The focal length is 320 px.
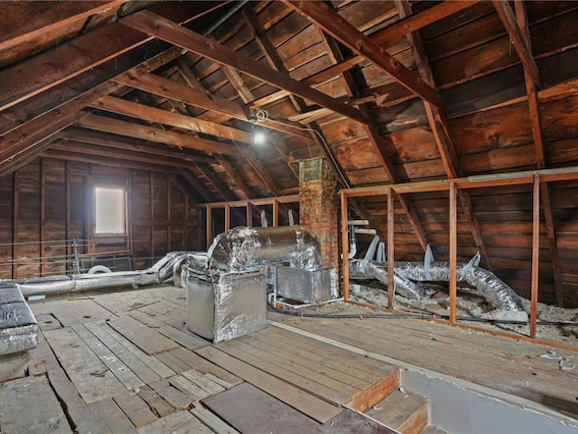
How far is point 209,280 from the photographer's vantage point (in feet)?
9.43

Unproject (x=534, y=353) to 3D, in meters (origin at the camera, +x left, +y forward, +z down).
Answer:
(-1.97, 2.63, 1.09)

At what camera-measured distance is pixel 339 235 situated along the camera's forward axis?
4.57m

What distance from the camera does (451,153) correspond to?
3.26 metres

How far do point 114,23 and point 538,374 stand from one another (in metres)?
3.28

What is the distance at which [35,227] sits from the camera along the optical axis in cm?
558

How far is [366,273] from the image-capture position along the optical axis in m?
4.70

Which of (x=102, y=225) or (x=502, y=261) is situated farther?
(x=102, y=225)

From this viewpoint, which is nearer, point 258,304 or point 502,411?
point 502,411

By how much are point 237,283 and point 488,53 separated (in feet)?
9.45

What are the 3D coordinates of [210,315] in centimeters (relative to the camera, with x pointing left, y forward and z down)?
(71, 285, 88)

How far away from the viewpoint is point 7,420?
1670mm

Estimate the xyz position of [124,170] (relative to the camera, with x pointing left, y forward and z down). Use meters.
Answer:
(3.38, 6.52, -0.95)

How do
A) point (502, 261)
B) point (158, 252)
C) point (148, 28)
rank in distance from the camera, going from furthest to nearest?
point (158, 252) → point (502, 261) → point (148, 28)

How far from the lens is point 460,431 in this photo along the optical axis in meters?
2.05

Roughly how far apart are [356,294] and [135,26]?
434 cm

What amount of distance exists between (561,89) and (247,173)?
13.9ft

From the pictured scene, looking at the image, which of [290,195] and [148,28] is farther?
[290,195]

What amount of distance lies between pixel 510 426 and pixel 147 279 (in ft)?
15.9

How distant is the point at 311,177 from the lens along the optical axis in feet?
14.4

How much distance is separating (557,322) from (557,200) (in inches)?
47.7

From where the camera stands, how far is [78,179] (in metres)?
6.02

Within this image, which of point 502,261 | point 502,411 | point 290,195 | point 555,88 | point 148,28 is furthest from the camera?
point 290,195
